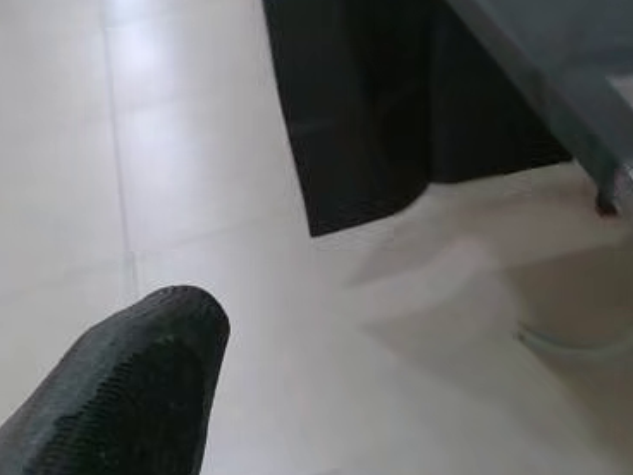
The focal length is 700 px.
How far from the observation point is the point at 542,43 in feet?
0.92

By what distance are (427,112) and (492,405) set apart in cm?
40.6

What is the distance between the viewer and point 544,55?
0.893 ft

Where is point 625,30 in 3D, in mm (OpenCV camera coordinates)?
(128, -86, 277)

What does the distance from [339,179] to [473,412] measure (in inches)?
14.32

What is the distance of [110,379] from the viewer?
3.06 inches

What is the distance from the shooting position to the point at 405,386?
99.5cm

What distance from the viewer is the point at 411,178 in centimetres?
99.2

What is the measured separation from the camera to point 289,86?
2.730 ft

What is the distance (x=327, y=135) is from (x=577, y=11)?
59.7cm

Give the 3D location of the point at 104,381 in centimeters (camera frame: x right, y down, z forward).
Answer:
(-2.2, 1.5, 7.7)

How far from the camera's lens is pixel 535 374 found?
0.97 metres

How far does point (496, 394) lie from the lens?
37.81 inches

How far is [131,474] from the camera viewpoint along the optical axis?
0.07 meters

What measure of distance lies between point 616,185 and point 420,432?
0.77 metres

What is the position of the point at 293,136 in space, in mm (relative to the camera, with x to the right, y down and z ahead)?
(-27, -125, 889)

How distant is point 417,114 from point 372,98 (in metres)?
0.08
